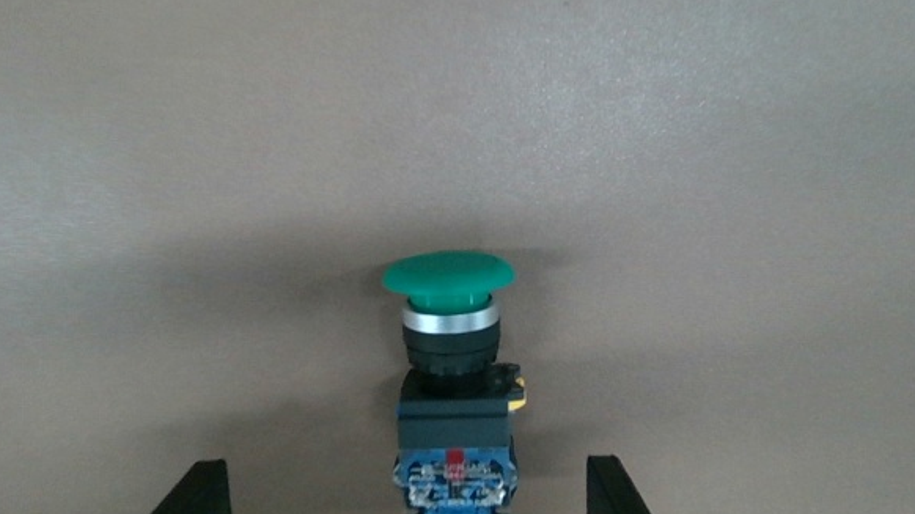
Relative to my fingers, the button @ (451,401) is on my right.
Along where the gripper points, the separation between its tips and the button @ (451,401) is 1.7 centimeters.
